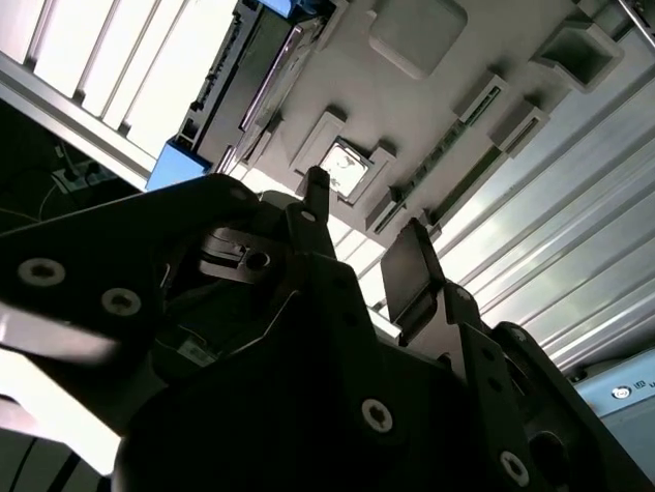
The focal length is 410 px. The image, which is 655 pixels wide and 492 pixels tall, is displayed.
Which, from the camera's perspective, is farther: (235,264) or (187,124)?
(187,124)

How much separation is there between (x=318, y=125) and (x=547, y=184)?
0.631 ft

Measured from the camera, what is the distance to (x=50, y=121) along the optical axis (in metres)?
0.330

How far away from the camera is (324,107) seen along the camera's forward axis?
0.305 meters

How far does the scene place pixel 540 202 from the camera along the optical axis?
339mm

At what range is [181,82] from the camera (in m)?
0.310

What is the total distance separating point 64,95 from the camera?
0.321 metres

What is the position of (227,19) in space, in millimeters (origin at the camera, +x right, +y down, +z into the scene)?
(-71, -160, 286)

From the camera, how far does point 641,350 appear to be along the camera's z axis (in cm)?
40.8

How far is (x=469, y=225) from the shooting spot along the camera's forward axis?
1.168 ft

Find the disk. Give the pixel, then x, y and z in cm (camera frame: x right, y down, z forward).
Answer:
(255, 59), at (-2.7, -7.0, 15.3)

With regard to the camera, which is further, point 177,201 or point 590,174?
point 590,174

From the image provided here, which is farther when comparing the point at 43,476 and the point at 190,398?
the point at 43,476

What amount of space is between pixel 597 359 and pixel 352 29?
0.400m

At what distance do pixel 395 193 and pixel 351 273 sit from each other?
0.246 meters

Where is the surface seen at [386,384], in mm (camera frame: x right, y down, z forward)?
(10, 24, 71)

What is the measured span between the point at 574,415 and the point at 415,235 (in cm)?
7.6

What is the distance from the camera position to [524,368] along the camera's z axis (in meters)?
0.109
